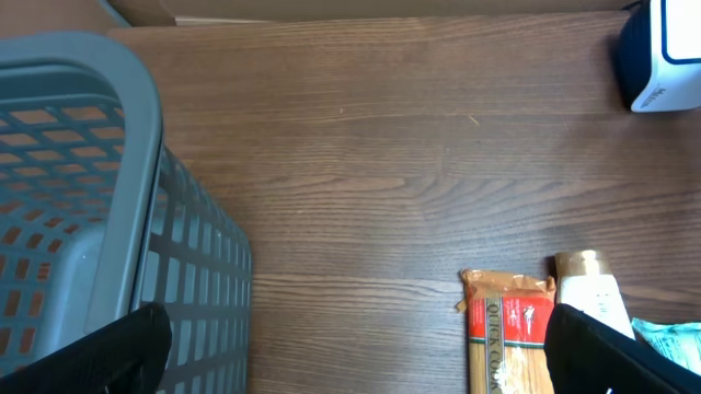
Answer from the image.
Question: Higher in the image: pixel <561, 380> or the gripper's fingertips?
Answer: the gripper's fingertips

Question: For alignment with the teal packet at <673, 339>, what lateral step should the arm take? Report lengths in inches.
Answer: 12.0 right

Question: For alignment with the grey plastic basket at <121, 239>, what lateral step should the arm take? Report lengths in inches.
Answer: 3.8 left

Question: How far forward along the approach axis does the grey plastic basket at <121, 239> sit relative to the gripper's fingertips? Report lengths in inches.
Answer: 2.1

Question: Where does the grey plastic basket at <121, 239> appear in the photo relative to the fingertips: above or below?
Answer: above

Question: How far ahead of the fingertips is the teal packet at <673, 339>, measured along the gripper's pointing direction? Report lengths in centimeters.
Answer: 17.0

